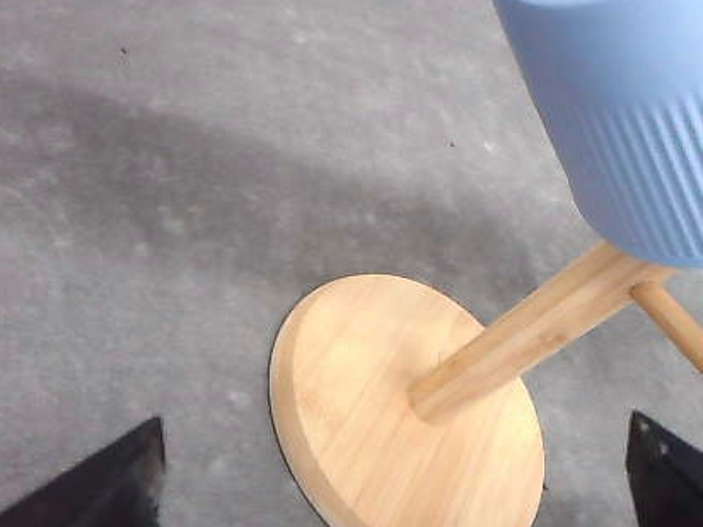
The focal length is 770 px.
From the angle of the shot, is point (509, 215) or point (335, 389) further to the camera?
point (509, 215)

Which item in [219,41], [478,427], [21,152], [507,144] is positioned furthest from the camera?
[507,144]

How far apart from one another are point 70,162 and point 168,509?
6.44 inches

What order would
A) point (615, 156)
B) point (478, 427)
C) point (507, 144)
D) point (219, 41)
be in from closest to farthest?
point (615, 156)
point (478, 427)
point (219, 41)
point (507, 144)

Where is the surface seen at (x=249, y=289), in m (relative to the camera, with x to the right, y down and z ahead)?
(-0.048, 0.012, 0.374)

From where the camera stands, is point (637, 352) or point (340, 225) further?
point (637, 352)

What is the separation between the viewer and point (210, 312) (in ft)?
1.16

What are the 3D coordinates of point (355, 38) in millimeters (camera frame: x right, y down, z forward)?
(3, -162, 557)

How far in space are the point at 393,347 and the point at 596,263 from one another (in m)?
0.13

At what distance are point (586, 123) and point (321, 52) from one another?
0.36 meters

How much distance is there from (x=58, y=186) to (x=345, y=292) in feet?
0.46

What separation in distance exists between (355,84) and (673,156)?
0.36 meters

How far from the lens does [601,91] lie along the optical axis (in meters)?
0.17

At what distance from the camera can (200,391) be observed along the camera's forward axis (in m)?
0.33

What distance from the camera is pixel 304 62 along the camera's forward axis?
1.657ft

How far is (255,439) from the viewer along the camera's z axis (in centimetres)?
33.0

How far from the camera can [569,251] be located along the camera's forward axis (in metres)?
0.55

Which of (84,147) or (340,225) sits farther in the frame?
(340,225)

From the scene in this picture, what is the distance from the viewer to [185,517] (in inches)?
11.65

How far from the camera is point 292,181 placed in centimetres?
43.4

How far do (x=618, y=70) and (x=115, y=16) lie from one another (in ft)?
1.11

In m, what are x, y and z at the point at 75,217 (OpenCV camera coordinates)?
(-0.120, -0.020, 0.346)

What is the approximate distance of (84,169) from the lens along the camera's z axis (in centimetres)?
36.3
